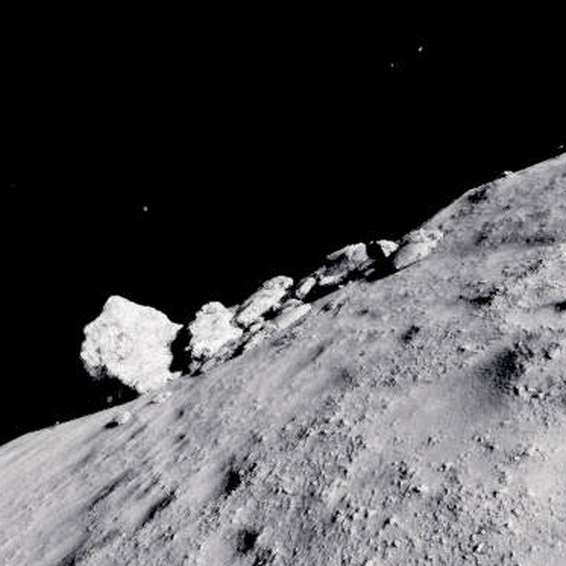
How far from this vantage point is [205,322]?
1403 cm

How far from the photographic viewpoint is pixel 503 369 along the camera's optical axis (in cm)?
491

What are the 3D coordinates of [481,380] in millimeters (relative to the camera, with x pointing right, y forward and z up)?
(1852, 4920, -932)

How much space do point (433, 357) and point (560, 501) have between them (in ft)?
9.92

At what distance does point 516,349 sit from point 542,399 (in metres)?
1.09

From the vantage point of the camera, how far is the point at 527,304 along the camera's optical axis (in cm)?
619

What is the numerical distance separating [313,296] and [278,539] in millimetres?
9894

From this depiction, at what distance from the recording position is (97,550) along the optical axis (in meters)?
5.38

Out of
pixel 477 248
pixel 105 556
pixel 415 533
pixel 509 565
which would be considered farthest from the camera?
pixel 477 248

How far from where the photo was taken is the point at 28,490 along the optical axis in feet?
29.7

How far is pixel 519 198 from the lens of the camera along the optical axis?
11285 mm

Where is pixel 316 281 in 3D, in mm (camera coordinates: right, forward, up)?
(874, 14222, 24)

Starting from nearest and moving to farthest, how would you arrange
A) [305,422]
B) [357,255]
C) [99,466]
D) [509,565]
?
[509,565] → [305,422] → [99,466] → [357,255]

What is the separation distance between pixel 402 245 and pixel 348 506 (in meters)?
8.79

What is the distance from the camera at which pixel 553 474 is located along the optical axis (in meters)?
3.30

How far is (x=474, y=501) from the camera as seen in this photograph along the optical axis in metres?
3.39

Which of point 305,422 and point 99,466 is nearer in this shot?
point 305,422

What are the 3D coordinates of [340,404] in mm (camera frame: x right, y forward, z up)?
(669, 6127, -1502)

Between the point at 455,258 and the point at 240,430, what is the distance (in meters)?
5.55

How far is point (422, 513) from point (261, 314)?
10960 mm

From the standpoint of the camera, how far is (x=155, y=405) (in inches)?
439

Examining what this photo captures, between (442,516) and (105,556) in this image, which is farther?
(105,556)
